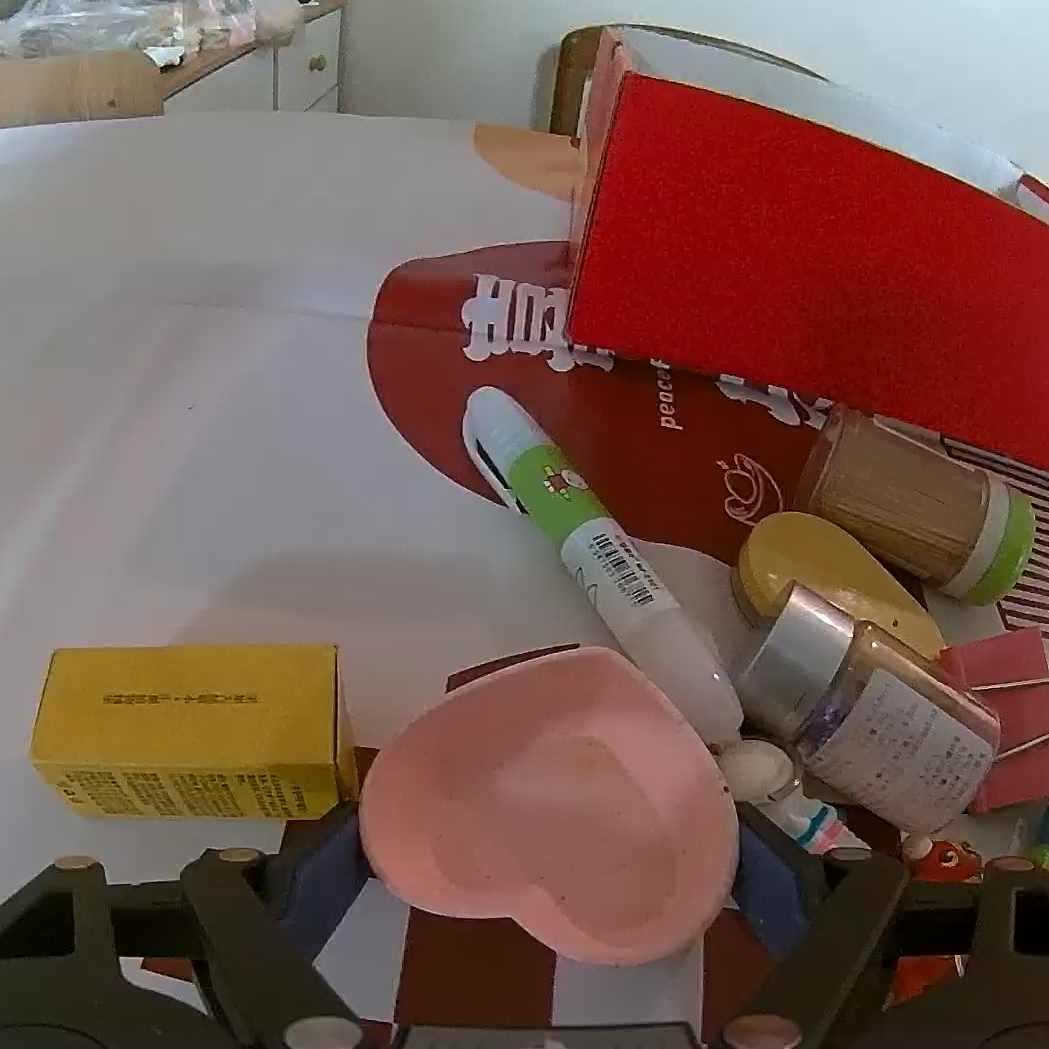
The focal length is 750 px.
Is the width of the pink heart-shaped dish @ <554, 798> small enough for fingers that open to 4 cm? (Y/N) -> N.
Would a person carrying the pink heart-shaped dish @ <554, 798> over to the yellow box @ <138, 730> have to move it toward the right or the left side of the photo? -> Left.
